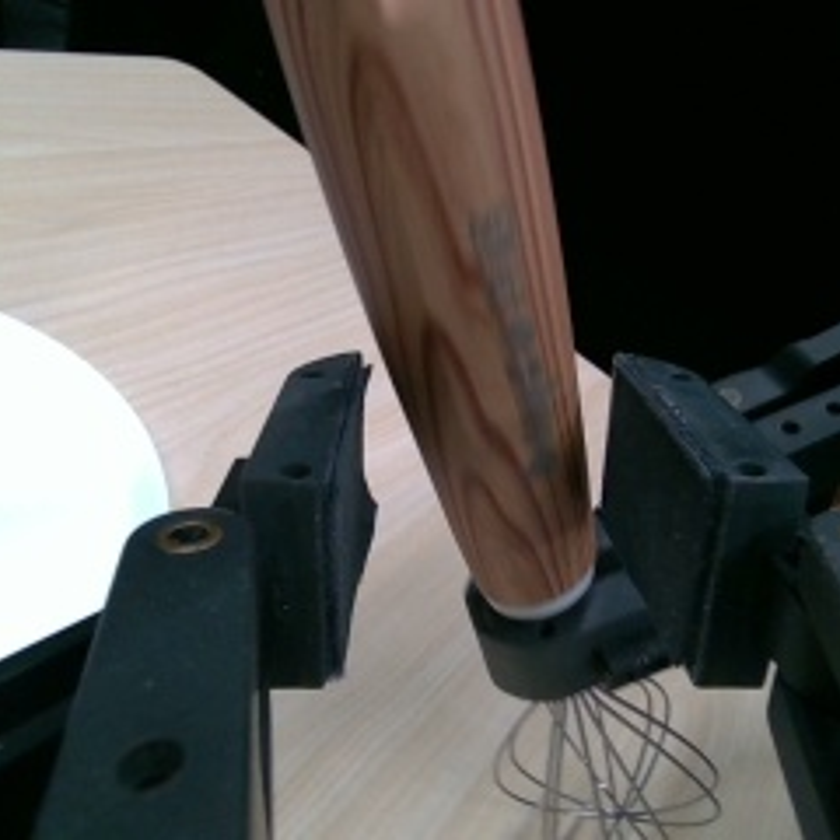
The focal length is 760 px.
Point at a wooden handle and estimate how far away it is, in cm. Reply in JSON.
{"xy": [467, 299], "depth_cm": 8.7}
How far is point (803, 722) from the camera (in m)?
0.076
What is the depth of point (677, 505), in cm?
9.1
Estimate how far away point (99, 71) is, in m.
0.513
